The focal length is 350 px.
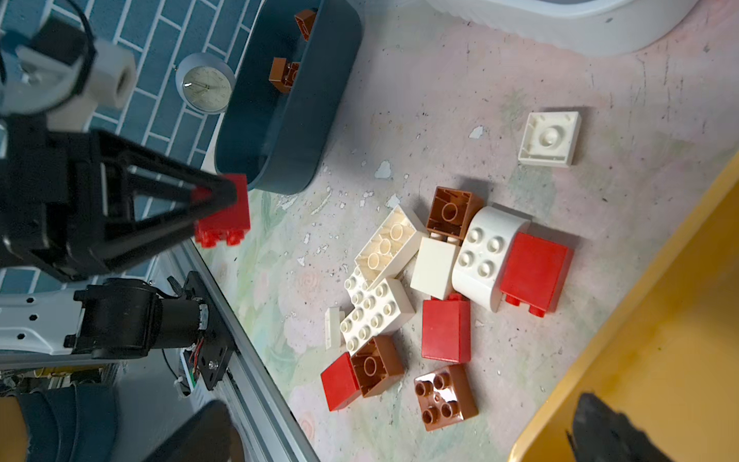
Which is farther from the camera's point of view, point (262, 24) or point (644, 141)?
point (262, 24)

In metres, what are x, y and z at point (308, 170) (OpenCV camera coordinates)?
(-0.068, -0.065, 0.403)

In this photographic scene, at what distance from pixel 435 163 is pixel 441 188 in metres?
0.045

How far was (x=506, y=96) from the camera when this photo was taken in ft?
0.841

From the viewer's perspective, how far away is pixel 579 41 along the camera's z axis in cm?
19.3

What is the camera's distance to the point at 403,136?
0.327 meters

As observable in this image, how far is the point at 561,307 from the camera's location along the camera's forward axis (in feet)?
0.679

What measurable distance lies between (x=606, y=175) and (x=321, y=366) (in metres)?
0.287

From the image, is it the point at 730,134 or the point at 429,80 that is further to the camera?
the point at 429,80

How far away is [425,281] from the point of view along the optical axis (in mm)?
262

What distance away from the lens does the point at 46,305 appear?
15.17 inches

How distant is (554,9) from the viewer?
17.3 centimetres

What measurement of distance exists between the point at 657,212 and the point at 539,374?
110 mm

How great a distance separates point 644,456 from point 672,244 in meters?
0.090

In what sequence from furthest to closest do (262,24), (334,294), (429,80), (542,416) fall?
1. (262,24)
2. (334,294)
3. (429,80)
4. (542,416)

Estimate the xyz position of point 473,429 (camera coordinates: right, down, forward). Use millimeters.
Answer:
(70, 123, 234)

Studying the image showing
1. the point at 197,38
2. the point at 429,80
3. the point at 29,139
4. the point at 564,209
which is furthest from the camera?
the point at 197,38

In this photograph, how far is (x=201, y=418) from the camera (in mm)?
89

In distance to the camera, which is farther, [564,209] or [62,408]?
[62,408]

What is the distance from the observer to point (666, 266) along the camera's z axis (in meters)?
0.125

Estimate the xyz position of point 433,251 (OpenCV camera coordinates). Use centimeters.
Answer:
(4.9, 1.4, 25.9)

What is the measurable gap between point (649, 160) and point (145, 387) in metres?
0.787

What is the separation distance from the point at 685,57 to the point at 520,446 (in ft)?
0.703
